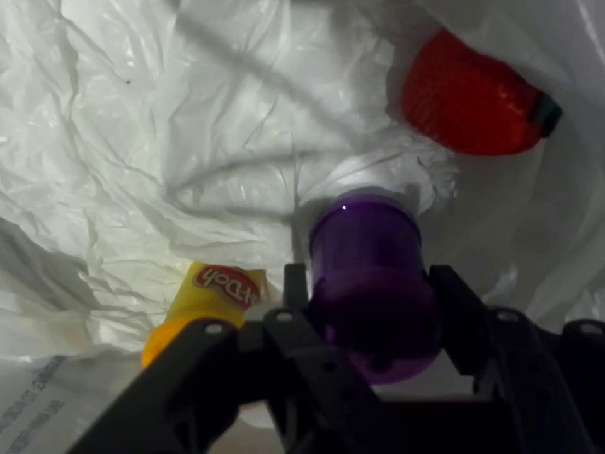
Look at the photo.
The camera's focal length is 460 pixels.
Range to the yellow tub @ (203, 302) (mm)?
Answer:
199
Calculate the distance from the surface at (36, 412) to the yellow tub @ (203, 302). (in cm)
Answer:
8.9
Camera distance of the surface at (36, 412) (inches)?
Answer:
7.8
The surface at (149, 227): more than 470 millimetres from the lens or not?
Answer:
nope
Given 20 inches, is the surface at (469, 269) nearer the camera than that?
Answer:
yep
